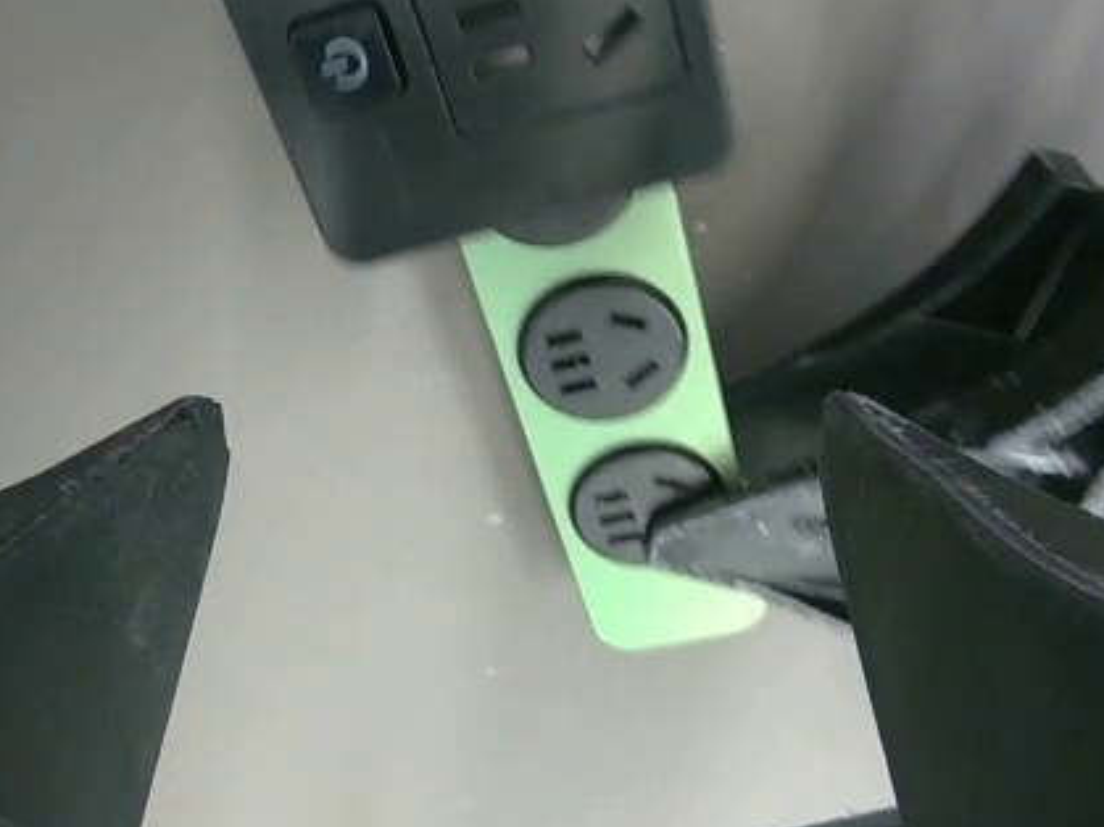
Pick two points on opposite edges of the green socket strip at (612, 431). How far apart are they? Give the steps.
True size ≈ 4.4 cm
Edges: (532, 454), (720, 402)
Apparent size = √((720 - 532)² + (454 - 402)²) = 195 px
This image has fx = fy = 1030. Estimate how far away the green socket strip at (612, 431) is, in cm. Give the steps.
Depth = focal length × true size / apparent size = 1030 × 4.4 / 195 = 23.2 cm
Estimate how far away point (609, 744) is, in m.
0.321
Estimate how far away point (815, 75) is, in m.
0.258
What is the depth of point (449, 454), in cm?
26.1
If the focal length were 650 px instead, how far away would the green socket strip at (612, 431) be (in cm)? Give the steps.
Depth = focal length × true size / apparent size = 650 × 4.4 / 195 = 14.7 cm
